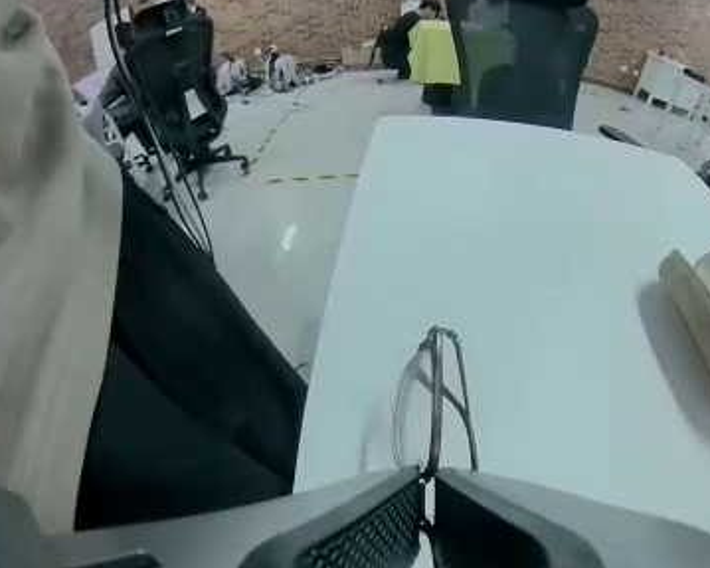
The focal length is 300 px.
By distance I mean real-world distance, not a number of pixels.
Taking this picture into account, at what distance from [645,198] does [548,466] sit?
40.0 cm

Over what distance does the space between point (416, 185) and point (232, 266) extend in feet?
4.519

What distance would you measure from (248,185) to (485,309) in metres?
2.091

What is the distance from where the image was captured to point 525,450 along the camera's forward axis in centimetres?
14.5

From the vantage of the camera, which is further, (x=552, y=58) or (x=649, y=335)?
(x=552, y=58)

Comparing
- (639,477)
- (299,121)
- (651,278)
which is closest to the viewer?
(639,477)

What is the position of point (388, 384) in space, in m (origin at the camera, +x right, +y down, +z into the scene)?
(0.021, 0.066, 0.190)

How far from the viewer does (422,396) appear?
18.0 cm

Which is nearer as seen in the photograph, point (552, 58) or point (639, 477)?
point (639, 477)

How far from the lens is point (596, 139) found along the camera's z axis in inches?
15.92

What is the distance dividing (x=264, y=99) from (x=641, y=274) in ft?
12.930

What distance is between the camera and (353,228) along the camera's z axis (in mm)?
295

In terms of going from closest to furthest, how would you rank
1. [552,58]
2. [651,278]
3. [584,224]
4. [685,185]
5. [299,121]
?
1. [651,278]
2. [584,224]
3. [685,185]
4. [552,58]
5. [299,121]

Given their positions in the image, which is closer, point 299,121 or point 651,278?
point 651,278

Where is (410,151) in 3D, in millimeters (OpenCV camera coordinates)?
(68, -180, 390)

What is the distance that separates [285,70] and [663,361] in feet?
13.884

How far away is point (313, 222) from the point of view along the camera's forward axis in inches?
65.11

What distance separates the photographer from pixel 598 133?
83.13 inches

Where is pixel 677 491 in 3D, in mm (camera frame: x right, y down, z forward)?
(207, 135, 95)

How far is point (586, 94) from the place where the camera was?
2.897 m

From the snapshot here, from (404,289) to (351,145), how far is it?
2.213 metres

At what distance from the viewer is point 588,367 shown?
0.169 metres

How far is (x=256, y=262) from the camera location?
152.6cm
